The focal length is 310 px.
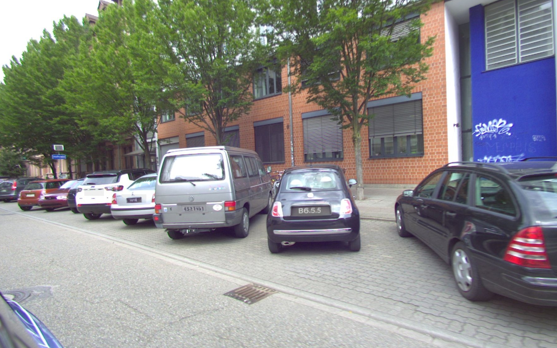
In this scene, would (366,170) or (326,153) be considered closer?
(366,170)

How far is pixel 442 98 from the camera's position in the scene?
11822 millimetres

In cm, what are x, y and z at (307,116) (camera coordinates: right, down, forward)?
(149, -290, 1593)

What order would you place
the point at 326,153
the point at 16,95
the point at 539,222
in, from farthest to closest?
the point at 16,95, the point at 326,153, the point at 539,222

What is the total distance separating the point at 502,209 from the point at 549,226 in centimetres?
49

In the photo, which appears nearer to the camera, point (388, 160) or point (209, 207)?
point (209, 207)

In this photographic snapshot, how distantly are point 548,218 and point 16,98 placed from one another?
30.7 metres

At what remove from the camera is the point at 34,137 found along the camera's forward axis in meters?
29.1

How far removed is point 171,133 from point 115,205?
675 inches

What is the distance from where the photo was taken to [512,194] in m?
2.71

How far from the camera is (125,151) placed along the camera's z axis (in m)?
30.6

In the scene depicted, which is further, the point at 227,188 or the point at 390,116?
the point at 390,116

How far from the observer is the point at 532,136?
35.8 feet

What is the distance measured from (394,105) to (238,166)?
8.95 m

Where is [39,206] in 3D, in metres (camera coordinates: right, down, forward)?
(-10.49, 1.41, 13.66)

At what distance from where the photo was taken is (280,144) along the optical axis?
17381mm

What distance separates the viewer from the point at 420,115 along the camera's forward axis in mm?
12448

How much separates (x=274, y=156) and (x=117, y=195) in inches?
375

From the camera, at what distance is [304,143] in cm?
1626

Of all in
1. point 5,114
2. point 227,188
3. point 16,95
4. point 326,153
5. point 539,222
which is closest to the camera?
point 539,222

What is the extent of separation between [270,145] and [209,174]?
544 inches

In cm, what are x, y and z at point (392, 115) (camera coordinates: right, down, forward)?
(486, -242, 1318)

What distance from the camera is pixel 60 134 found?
26.7m
